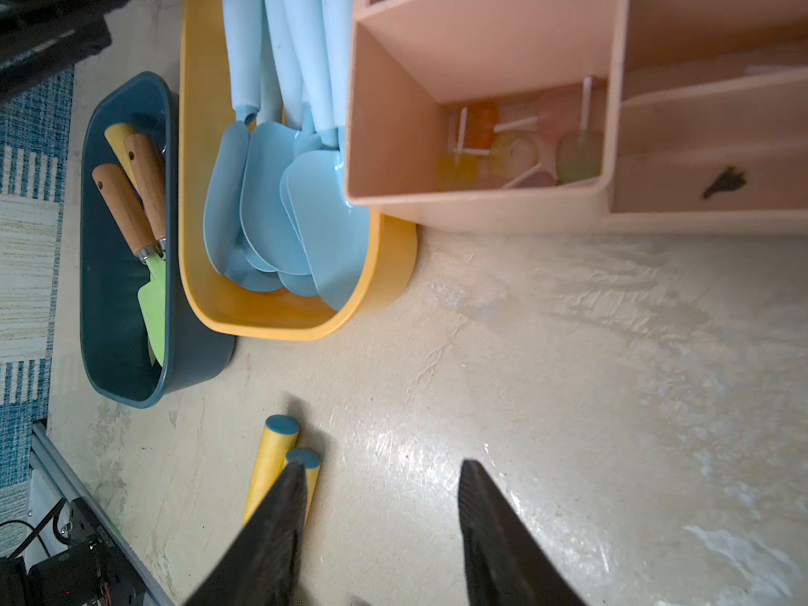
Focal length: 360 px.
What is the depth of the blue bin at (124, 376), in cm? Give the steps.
True span ≈ 25.7 cm
Edges: (97, 107), (169, 391)
Span in pixels = √((169 - 97)² + (391 - 107)²) = 293 px
Distance from the camera = focal length · true span / span in pixels = 360 · 25.7 / 293 = 31.6 cm
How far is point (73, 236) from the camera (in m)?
0.533
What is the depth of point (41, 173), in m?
0.580
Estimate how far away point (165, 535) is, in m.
0.378
